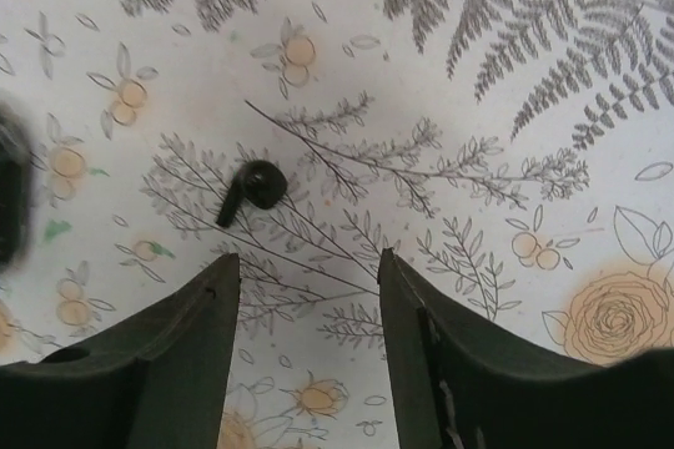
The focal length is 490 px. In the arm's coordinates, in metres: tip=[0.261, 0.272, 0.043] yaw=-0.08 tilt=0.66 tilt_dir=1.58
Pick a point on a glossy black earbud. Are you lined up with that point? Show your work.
Glossy black earbud: at (258, 183)
Going straight down, the gripper lands at: (316, 235)
Gap right in the image ≈ -0.020 m
Gap up in the image ≈ 0.019 m
Image right, in the arm's axes = (cos(yaw), sin(yaw)) = (cos(-0.08), sin(-0.08)) = (0.997, -0.080)
Image up, in the arm's axes = (-sin(yaw), cos(yaw)) = (0.080, 0.997)
Move = gap right × image right + gap up × image up = -0.020 × (0.997, -0.080) + 0.019 × (0.080, 0.997) = (-0.018, 0.021) m
New position = tip + move = (0.261, 0.272) + (-0.018, 0.021) = (0.243, 0.293) m
Distance to move = √((-0.018)² + 0.021²) = 0.028 m
Lined up (within 0.02 m)? 0.028 ≥ 0.02, so no
